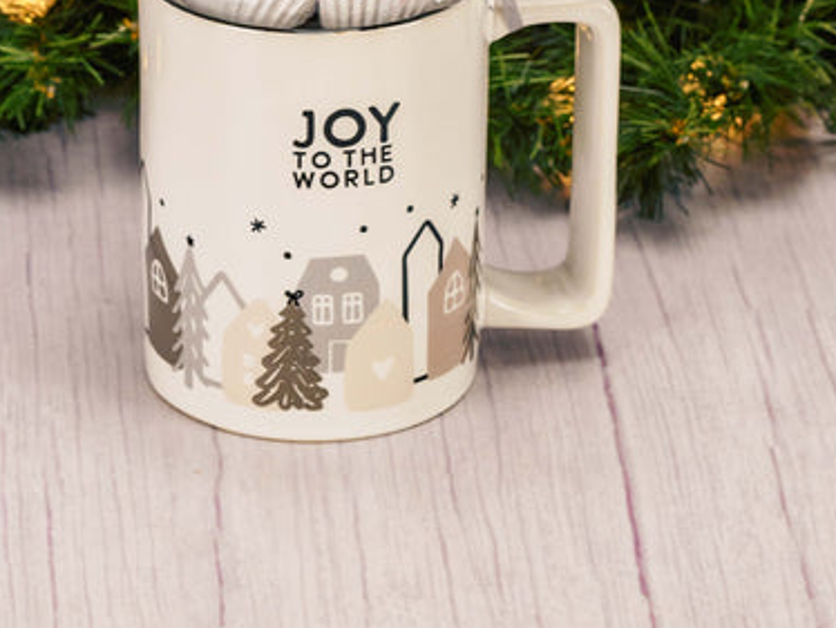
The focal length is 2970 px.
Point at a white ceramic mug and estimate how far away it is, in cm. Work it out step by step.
Position in the image: (349, 208)
Edges: (148, 316), (618, 65)
Size in the image = sqrt((618 - 148)^2 + (316 - 65)^2) = 533 px
Actual size: about 14.0 cm
Depth = focal length * actual size / size in the image = 2970 * 14.0 / 533 = 78.0 cm
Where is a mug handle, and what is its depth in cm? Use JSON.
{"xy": [589, 166], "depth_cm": 81.5}
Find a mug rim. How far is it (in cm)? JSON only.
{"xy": [278, 32], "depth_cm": 75.6}
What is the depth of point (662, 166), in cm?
90.2
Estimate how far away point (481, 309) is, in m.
0.824
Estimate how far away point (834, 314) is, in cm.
85.9
